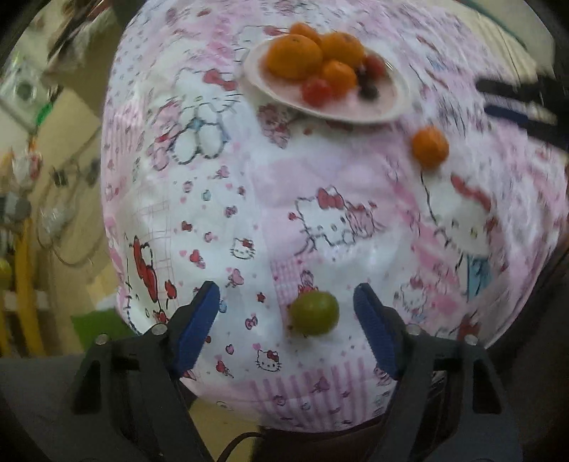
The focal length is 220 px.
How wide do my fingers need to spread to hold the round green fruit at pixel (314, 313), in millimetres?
32
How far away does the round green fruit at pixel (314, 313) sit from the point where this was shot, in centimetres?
12.5
